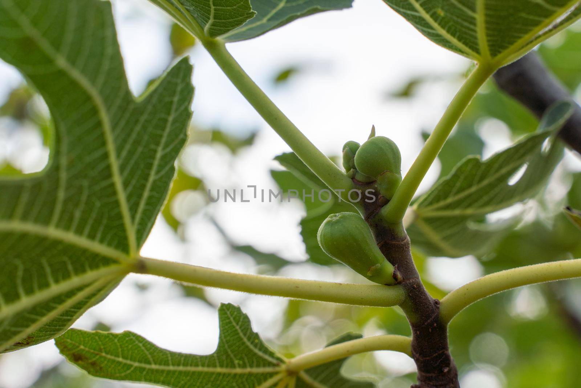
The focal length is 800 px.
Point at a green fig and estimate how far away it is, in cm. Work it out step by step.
Position in the image: (355, 247)
Opposite edges: (325, 219), (394, 283)
Apparent size = √((394 - 325)² + (283 - 219)²) = 94 px
Real size ≈ 3.0 cm
Distance = focal length · real size / apparent size = 800 · 3.0 / 94 = 25.5 cm
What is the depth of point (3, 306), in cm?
23.1
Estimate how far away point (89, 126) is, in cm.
23.2
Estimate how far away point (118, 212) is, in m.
0.247
